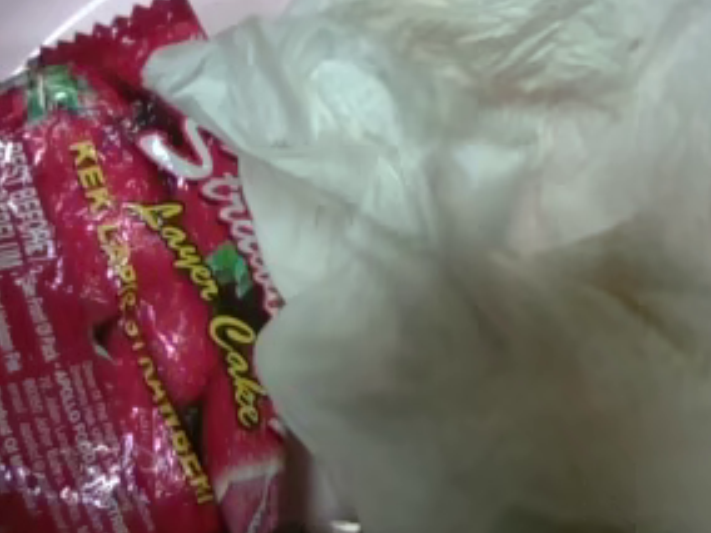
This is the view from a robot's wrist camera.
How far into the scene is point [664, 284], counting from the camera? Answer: 11.1 centimetres.
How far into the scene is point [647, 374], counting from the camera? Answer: 10.9 centimetres.
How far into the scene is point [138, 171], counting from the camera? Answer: 12.2 centimetres.
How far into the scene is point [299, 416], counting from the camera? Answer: 11.2 centimetres.
